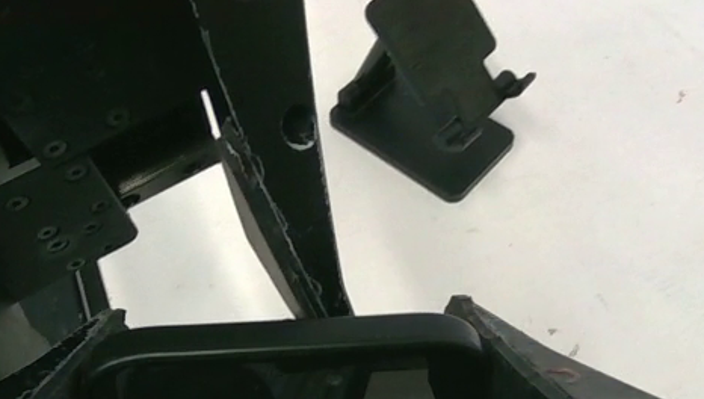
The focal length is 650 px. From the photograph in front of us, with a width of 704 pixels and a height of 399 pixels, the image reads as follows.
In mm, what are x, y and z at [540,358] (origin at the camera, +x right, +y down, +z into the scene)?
(31, 27, 112)

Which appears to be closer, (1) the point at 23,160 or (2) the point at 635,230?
(1) the point at 23,160

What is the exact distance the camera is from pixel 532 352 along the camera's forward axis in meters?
0.114

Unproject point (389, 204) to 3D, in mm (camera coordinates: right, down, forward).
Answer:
(23, 4, 432)

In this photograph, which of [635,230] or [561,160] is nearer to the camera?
[635,230]

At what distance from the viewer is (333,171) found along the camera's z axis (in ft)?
1.477

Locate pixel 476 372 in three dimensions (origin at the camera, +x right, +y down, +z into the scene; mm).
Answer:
(21, 30, 113)

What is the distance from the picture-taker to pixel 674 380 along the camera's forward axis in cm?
35.8

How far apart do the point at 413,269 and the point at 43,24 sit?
31.6 centimetres

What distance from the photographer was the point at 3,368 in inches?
5.25

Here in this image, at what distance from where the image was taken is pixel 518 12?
0.533 metres

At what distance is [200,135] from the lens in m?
0.169

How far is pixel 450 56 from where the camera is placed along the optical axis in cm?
38.9

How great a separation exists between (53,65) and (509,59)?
1.409 ft

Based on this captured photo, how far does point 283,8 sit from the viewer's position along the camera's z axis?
0.120m

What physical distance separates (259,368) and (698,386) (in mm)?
328

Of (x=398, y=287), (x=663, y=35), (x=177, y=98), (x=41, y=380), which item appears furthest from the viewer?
(x=663, y=35)

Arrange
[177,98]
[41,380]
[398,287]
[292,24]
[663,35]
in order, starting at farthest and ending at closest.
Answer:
[663,35]
[398,287]
[177,98]
[292,24]
[41,380]

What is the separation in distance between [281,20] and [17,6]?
45 millimetres

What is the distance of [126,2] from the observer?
11.7 cm

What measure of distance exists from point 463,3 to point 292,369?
0.330 m

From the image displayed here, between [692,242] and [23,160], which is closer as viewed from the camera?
[23,160]

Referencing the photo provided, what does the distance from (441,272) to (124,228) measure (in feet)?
0.859
